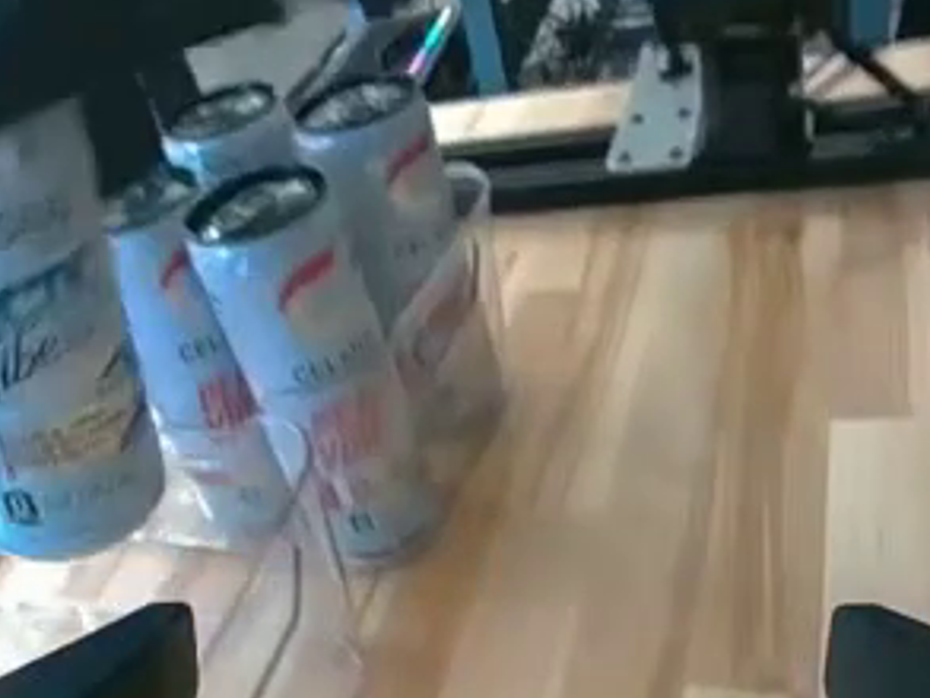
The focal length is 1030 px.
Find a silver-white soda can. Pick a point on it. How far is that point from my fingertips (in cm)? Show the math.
Where the fingertips would meet: at (528, 656), depth ~ 11.0 cm
Silver-white soda can: at (195, 385), depth ~ 40.9 cm
Forward = object depth - fingertip depth = 40.9 - 11.0 = 29.9 cm
Right of the fingertips ~ -10.4 cm
Down from the fingertips ~ -5.5 cm
Distance = sqrt(forward**2 + right**2 + down**2) = sqrt(29.9**2 + (-10.4)**2 + (-5.5)**2) = 32.1 cm
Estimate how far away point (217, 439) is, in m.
0.42
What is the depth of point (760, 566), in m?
0.39
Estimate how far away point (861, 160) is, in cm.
56.4
